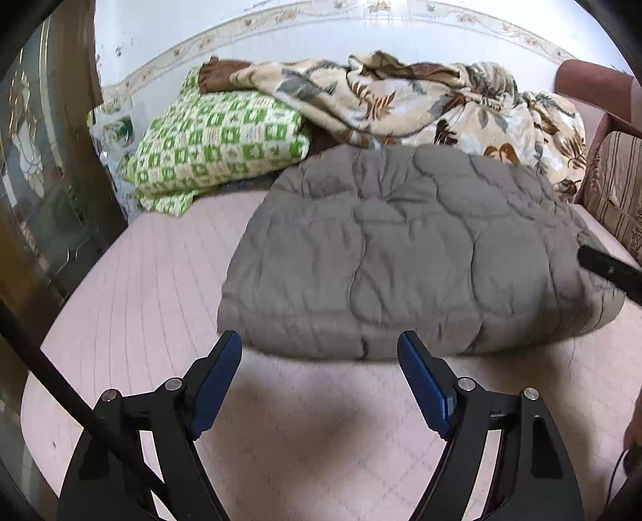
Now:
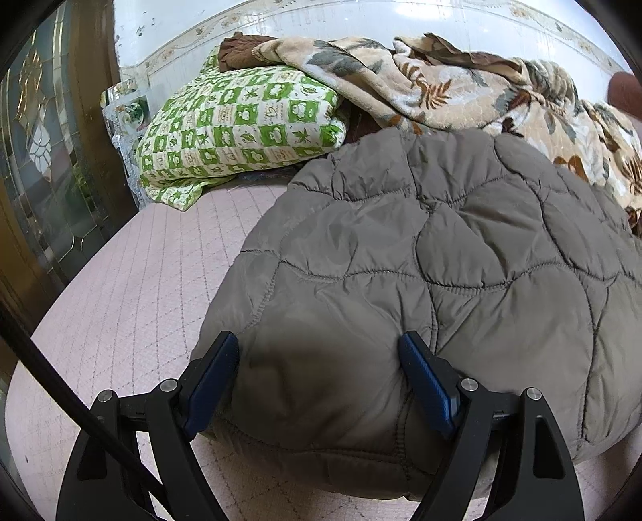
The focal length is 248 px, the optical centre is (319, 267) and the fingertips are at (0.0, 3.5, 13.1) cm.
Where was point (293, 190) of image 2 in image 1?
[274, 192]
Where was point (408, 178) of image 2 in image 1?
[352, 183]
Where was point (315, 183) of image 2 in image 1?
[290, 186]
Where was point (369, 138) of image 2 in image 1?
[325, 153]
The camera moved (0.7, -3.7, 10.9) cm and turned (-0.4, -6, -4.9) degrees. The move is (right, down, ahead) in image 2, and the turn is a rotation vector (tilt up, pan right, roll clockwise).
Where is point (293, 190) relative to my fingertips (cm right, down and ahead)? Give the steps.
Match in image 1: (274, 192)
Lens distortion: too large to triangulate
Estimated depth ≈ 22.6 cm
Right of the camera ≈ -2.5 cm
Down from the camera ≈ -7.3 cm
From the fingertips = (right, down, depth) - fingertips = (-2.5, -7.3, 22.6) - (0.0, 3.5, 13.1) = (-2.5, -10.8, 9.5) cm
Between the fingers? no
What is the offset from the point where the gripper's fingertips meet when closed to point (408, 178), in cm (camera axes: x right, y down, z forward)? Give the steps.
Match in image 1: (352, 183)
Lens distortion: too large to triangulate
Estimated depth ≈ 18.4 cm
Right of the camera ≈ 7.2 cm
Down from the camera ≈ -7.2 cm
From the fingertips = (right, down, depth) - fingertips = (7.2, -7.2, 18.4) - (0.0, 3.5, 13.1) = (7.2, -10.7, 5.3) cm
Between the fingers? no
